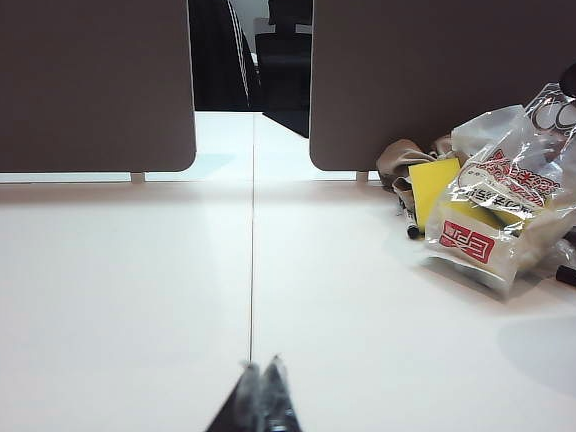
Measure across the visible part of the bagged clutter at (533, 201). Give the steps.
True span ≈ 13.9 cm
Opposite edges: (475, 154), (568, 229)
Apparent span = √((568 - 475)² + (229 - 154)²) = 119 px
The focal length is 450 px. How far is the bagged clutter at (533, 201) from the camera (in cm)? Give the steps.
Depth = focal length × true span / apparent span = 450 × 13.9 / 119 = 52.6 cm
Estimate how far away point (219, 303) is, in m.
0.45
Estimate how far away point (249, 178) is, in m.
0.84
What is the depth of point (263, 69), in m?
3.05
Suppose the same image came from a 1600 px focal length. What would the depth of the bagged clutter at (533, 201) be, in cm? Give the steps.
Depth = focal length × true span / apparent span = 1600 × 13.9 / 119 = 186.9 cm
